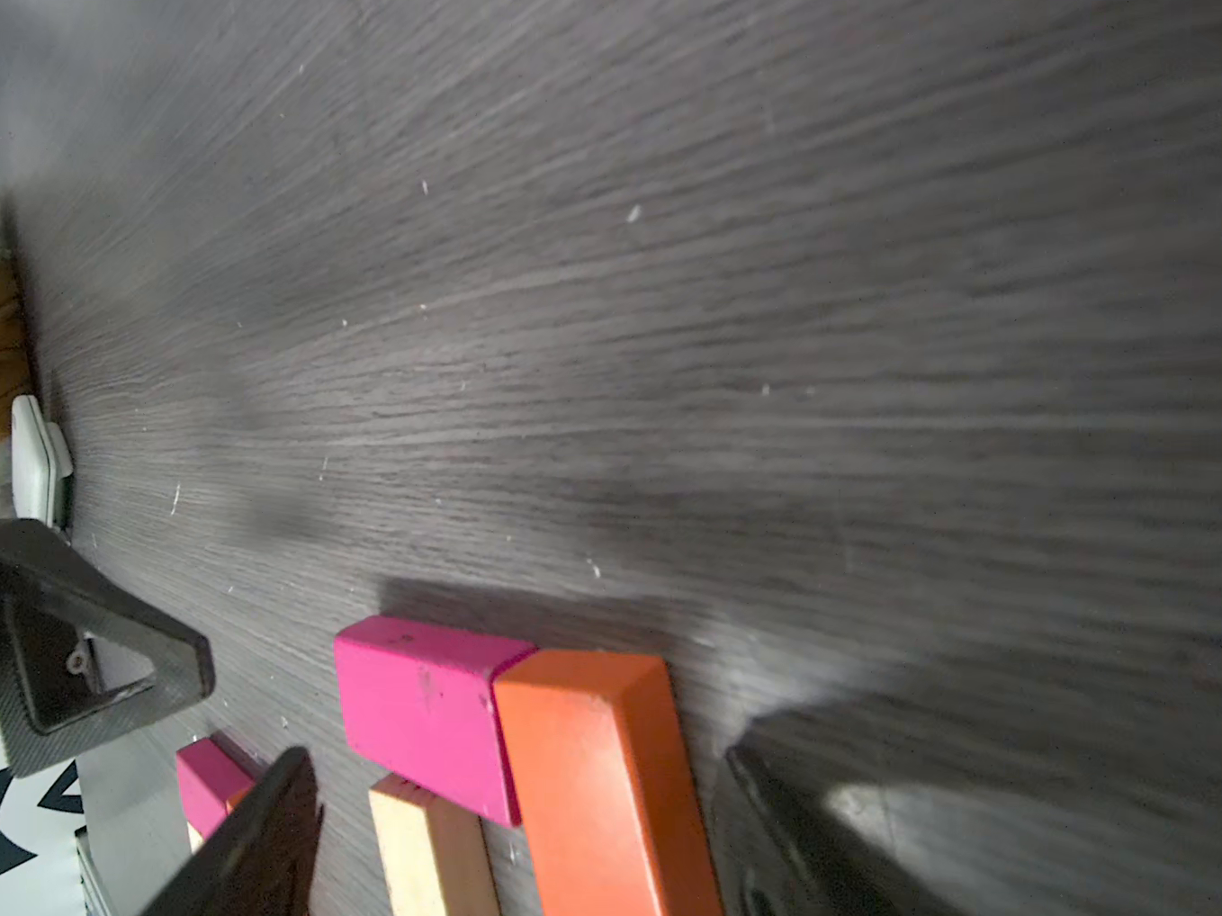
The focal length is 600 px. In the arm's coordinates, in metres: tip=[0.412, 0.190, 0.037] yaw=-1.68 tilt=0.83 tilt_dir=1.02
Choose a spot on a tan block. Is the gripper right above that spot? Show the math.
Tan block: pixel (437, 876)
Going straight down, the gripper lands at: (560, 754)
Error right in the picture ≈ -0.037 m
Error up in the picture ≈ -0.046 m
Picture right, in the arm's axes = (cos(yaw), sin(yaw)) = (cos(-1.68), sin(-1.68)) = (-0.109, -0.994)
Picture up, in the arm's axes = (-sin(yaw), cos(yaw)) = (0.994, -0.109)
Move = error right × picture right + error up × picture up = -0.037 × (-0.109, -0.994) + (-0.046) × (0.994, -0.109) = (-0.042, 0.042) m
New position = tip + move = (0.412, 0.190) + (-0.042, 0.042) = (0.370, 0.232) m
Length of the move = √((-0.042)² + 0.042²) = 0.059 m
Lined up (within 0.02 m)? 0.059 ≥ 0.02, so no
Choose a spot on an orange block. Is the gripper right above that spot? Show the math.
Orange block: pixel (616, 811)
Going straight down, the gripper lands at: (560, 754)
Error right in the picture ≈ 0.010 m
Error up in the picture ≈ -0.004 m
Picture right, in the arm's axes = (cos(yaw), sin(yaw)) = (cos(-1.68), sin(-1.68)) = (-0.109, -0.994)
Picture up, in the arm's axes = (-sin(yaw), cos(yaw)) = (0.994, -0.109)
Move = error right × picture right + error up × picture up = 0.010 × (-0.109, -0.994) + (-0.004) × (0.994, -0.109) = (-0.005, -0.010) m
New position = tip + move = (0.412, 0.190) + (-0.005, -0.010) = (0.407, 0.180) m
Length of the move = √((-0.005)² + (-0.010)²) = 0.011 m
Lined up (within 0.02 m)? 0.011 < 0.02, so yes
